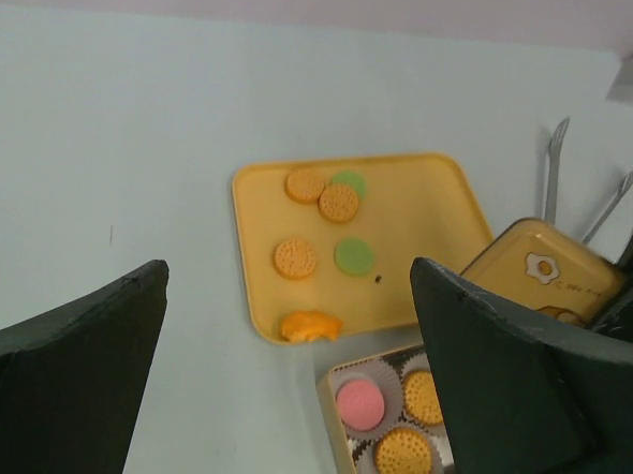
1. The pink cookie sits on which side of the fingers, left or right?
Right
2. The tray at (420, 210) sits on which side of the fingers, left or right?
Right
3. If the gripper moves 10cm in the direction it points, is it still short of the tray at (420, 210), or not?
Yes
4. how far is the pink cookie in front of gripper along the direction its pointing
A rough figure will do.
4cm
